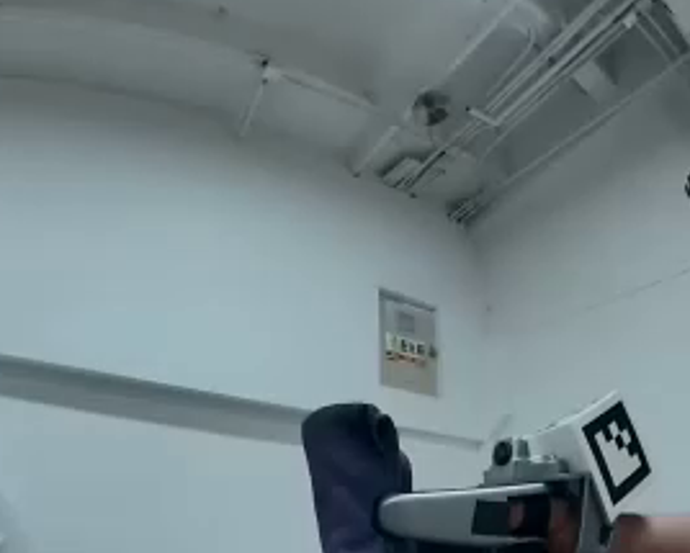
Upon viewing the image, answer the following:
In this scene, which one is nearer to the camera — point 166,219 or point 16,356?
point 16,356

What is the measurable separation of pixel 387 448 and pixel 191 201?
6.287ft

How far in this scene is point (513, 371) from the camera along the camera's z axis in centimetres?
251.7

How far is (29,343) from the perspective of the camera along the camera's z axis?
1174 mm

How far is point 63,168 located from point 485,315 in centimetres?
272.2

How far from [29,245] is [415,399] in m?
2.119

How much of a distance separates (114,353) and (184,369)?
30.9 cm

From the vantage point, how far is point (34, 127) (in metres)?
1.619

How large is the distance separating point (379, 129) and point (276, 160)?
635mm

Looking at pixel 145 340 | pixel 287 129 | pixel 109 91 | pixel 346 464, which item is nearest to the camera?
pixel 346 464

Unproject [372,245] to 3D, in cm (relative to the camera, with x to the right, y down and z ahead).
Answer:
(16.0, -18.2, 249.1)

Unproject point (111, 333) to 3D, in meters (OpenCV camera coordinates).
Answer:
(-0.937, 0.199, 1.397)

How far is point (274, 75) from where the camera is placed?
1974 millimetres

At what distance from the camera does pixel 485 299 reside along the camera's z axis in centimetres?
289.8

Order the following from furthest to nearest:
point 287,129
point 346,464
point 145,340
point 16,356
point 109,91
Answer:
point 287,129
point 109,91
point 145,340
point 16,356
point 346,464

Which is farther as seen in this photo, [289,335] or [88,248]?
[289,335]

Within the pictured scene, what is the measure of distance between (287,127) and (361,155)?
0.487 meters

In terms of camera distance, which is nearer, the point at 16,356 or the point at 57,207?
the point at 16,356

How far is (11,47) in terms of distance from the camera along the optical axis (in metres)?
1.566

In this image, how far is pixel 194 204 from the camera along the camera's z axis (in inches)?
75.49

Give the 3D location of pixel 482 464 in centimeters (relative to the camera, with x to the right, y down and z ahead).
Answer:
(92.0, 108.5, 236.5)

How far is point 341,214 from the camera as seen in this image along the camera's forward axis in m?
2.456

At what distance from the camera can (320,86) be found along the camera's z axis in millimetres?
2098
